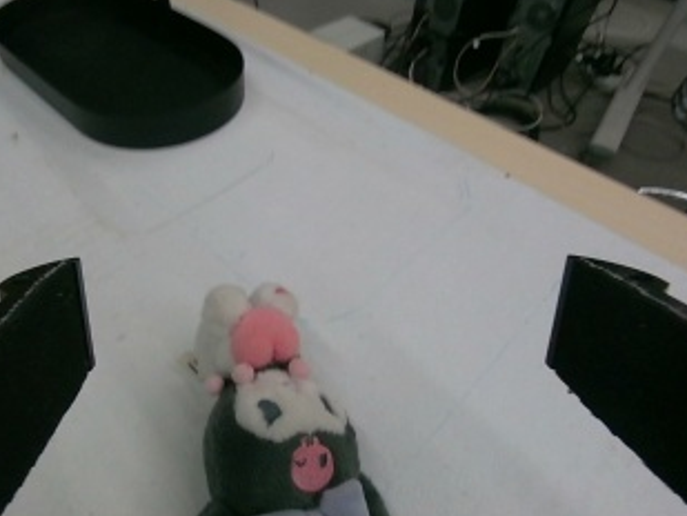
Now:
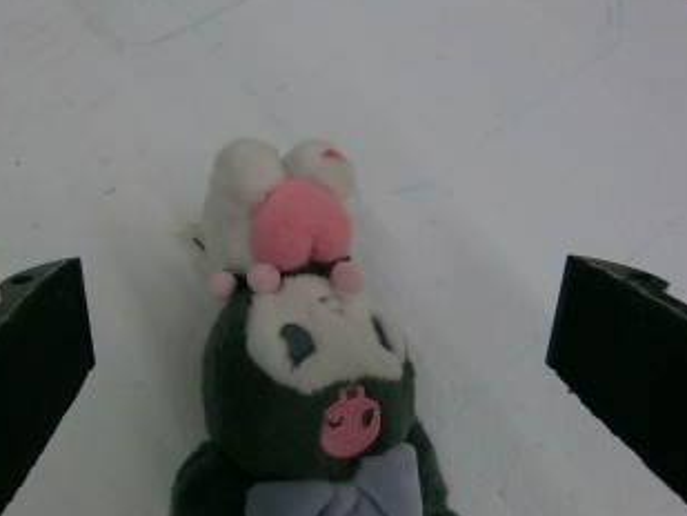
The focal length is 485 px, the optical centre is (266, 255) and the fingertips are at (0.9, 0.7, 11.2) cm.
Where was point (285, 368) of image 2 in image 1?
[263, 426]
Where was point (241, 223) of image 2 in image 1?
[224, 340]
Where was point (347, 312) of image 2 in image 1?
[302, 390]
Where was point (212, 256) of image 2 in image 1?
[204, 371]
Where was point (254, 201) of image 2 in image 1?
[232, 323]
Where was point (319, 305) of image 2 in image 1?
[282, 387]
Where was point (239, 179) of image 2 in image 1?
[221, 309]
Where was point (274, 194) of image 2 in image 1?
[245, 317]
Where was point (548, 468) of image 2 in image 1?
[473, 510]
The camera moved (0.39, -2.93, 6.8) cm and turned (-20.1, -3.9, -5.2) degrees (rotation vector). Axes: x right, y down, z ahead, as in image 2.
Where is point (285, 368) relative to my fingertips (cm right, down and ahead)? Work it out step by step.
Same point in image 1: (263, 426)
Lens distortion: small
Without the rotation = (263, 426) rotated by (20.1, 3.9, 5.2) degrees = (288, 250)
Parallax in y = 250 − 368 = -118 px
Pixels from centre = 250 − 255 = -5 px
Depth = (focal length × move down − pixels from centre × move ahead) ÷ parallax = (485 × (-2.93) − (-5) × 6.8) ÷ (-118) = (-1421.05 − (-34)) ÷ (-118) = -1387.05 ÷ (-118) = 11.8 cm
Right of the camera = (x − centre x) × depth ÷ focal length = (285 − 266) × 11.8 ÷ 485 = 0.5 cm
Down from the camera = (y − centre y) × depth ÷ focal length = (368 − 255) × 11.8 ÷ 485 = 2.7 cm
From the fingertips = (right, down, depth) − fingertips = (0.5, 2.7, 11.8) − (0.9, 0.7, 11.2) = (-0.4, 2.0, 0.6) cm
Between the fingers? no
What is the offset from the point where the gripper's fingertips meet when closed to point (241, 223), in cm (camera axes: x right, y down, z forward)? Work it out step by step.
Same point in image 1: (224, 340)
Lens distortion: small
Without the rotation = (224, 340) rotated by (20.1, 3.9, 5.2) degrees = (258, 166)
Parallax in y = 166 − 223 = -57 px
Pixels from centre = 166 − 255 = -89 px
Depth = (focal length × move down − pixels from centre × move ahead) ÷ parallax = (485 × (-2.93) − (-89) × 6.8) ÷ (-57) = (-1421.05 − (-605.2)) ÷ (-57) = -815.85 ÷ (-57) = 14.3 cm
Right of the camera = (x − centre x) × depth ÷ focal length = (241 − 266) × 14.3 ÷ 485 = -0.7 cm
Down from the camera = (y − centre y) × depth ÷ focal length = (223 − 255) × 14.3 ÷ 485 = -0.9 cm
From the fingertips = (right, down, depth) − fingertips = (-0.7, -0.9, 14.3) − (0.9, 0.7, 11.2) = (-1.6, -1.6, 3.1) cm
Between the fingers? no
